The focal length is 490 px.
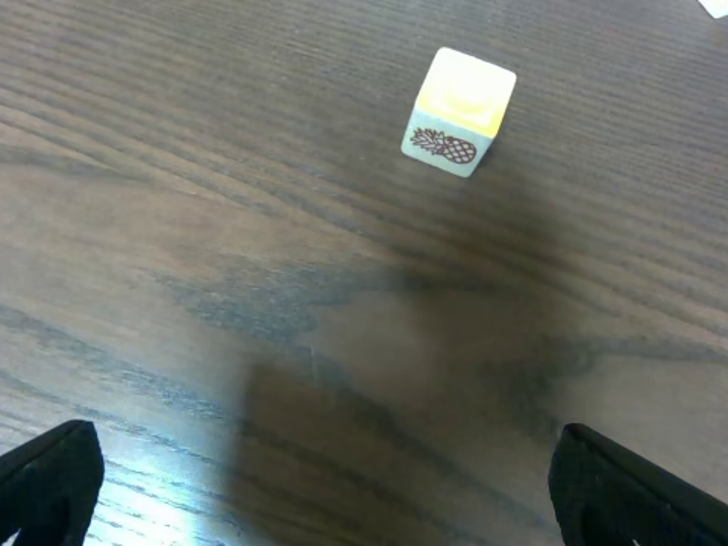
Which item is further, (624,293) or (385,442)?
(624,293)

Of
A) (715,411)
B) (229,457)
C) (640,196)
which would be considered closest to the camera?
(229,457)

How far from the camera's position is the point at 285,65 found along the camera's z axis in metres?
0.207

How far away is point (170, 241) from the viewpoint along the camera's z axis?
17.9 cm

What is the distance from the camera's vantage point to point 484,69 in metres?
0.176

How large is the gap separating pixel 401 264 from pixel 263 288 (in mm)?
52

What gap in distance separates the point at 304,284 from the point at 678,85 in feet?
0.610

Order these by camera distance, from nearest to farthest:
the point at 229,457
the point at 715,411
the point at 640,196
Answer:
the point at 229,457, the point at 715,411, the point at 640,196

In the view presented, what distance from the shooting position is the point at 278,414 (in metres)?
0.165

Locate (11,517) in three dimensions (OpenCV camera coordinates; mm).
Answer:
(-51, 35, 66)

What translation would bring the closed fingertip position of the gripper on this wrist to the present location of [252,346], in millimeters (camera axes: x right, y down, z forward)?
(-30, -8, 76)

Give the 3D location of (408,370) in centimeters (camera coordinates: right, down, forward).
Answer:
(1.5, 3.4, 17.5)

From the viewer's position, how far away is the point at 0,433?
0.153m

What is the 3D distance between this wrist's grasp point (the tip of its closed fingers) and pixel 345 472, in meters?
0.075

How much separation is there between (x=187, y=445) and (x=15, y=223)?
0.106 m

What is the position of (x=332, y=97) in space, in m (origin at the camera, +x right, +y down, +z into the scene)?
(-0.013, -0.073, 0.204)

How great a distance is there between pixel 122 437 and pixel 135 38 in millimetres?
163

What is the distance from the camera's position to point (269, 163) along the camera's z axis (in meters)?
0.192

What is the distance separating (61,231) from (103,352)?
0.050 meters

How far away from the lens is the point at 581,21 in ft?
0.754

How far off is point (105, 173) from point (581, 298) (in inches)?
7.39

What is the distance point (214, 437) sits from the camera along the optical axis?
6.33 inches

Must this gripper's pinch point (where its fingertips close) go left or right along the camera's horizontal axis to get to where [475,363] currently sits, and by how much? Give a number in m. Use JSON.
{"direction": "right", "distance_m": 0.048}

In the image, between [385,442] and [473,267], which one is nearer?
[385,442]

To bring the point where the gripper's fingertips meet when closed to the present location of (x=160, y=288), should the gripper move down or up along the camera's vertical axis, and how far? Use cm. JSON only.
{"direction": "up", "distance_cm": 2.8}

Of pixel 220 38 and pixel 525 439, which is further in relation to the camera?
pixel 220 38

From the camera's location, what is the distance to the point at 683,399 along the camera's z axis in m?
0.183
